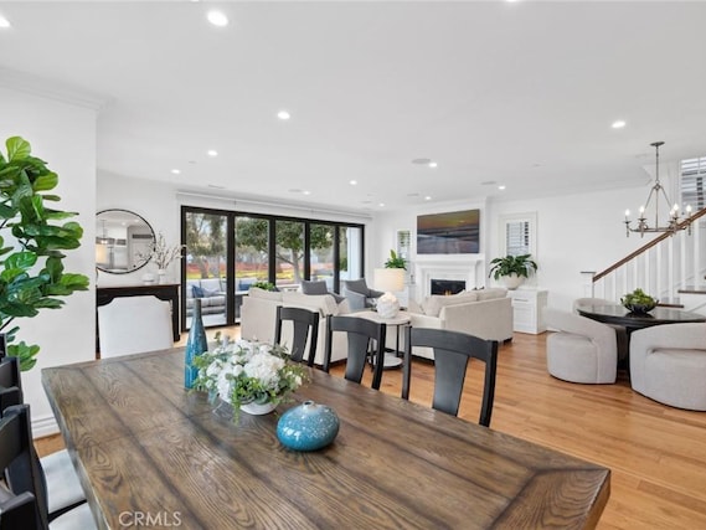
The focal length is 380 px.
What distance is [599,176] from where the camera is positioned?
5.62 m

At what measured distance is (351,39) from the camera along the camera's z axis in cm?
222

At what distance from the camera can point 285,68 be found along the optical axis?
2.58 m

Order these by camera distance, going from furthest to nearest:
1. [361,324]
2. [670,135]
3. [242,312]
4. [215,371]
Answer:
1. [242,312]
2. [670,135]
3. [361,324]
4. [215,371]

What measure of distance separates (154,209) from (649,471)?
22.3 ft

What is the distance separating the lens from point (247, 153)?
4.58 metres

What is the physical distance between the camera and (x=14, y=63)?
2.59 m

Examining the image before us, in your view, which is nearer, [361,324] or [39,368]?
[361,324]

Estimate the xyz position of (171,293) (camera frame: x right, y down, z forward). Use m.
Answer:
(-2.76, 0.44, 5.94)

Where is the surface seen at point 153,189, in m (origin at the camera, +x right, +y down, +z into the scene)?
(-3.21, -1.22, 6.28)

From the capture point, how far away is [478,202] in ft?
25.3

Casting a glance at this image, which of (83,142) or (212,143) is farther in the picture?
(212,143)

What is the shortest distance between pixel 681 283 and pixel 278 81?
16.9ft

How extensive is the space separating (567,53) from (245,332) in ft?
16.8

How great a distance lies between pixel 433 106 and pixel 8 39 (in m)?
2.81

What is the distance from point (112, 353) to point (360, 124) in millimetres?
2759

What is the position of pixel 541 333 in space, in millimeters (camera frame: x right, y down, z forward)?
(3309, 1196, 6552)

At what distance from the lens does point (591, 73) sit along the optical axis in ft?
8.42

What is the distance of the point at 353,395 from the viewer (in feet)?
5.44

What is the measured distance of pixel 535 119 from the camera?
341cm

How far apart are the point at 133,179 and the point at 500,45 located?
5.74 m

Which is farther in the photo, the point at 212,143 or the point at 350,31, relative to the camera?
the point at 212,143

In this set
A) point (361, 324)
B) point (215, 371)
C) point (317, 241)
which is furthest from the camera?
point (317, 241)
